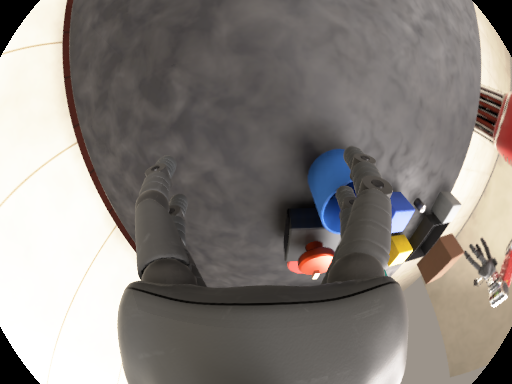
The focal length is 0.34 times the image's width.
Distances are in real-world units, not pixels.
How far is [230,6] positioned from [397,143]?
0.271 metres

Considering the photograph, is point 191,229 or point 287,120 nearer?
point 287,120

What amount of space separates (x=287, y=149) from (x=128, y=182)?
0.261 metres

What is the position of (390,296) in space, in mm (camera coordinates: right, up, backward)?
(30, -23, -25)

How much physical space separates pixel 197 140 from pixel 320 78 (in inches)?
6.36

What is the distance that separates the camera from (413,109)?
0.494 feet

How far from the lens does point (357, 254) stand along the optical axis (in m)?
0.043

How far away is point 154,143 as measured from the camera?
0.203m

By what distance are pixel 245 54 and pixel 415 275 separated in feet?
15.919

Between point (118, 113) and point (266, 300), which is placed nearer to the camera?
point (266, 300)

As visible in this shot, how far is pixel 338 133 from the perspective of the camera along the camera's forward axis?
187 millimetres

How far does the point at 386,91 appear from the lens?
0.147 metres

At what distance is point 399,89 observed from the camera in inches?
5.54

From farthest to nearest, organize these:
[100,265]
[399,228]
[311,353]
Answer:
[100,265] > [399,228] > [311,353]

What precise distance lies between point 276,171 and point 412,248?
348mm

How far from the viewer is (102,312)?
0.642 ft

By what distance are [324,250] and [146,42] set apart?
13.39 inches

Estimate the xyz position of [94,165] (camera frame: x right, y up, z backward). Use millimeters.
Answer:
(-301, 49, -223)

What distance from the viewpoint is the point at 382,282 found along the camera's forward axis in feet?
0.098

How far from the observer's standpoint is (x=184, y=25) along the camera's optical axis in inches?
4.61

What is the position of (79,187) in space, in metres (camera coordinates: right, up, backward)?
(-0.318, 0.008, -0.199)

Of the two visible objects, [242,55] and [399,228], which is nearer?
[242,55]

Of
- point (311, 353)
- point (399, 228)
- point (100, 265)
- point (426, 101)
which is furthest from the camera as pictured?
point (100, 265)
